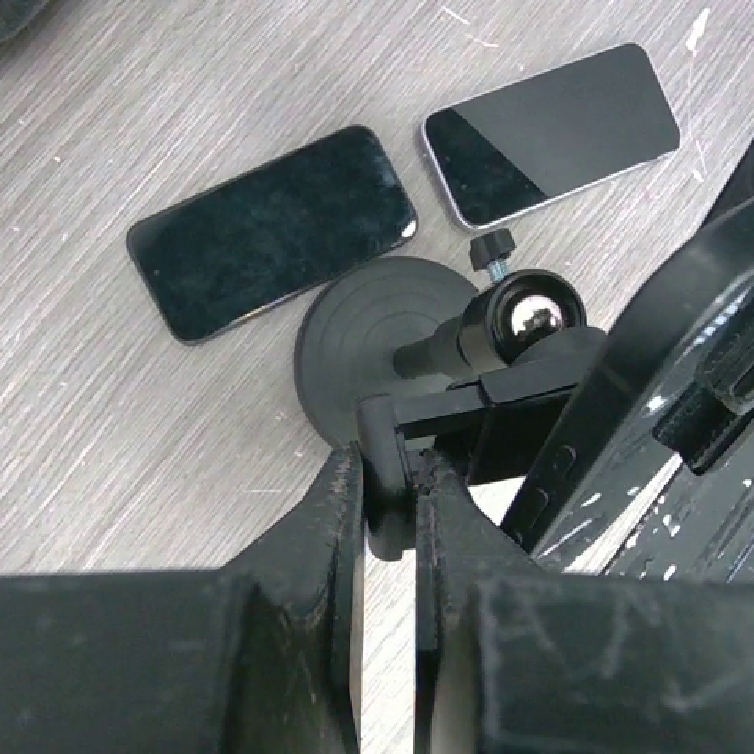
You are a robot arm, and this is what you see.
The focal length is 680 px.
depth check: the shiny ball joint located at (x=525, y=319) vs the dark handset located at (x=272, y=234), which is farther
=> The dark handset.
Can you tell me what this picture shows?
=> A dark gripper holds part of a black stand with a round base, beside two smartphones lying on a grey wood-grain surface.
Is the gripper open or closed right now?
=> Nearly closed, around a black part
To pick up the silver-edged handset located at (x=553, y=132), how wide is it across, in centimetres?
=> 6.9 centimetres.
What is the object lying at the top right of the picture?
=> A smartphone with a silver edge
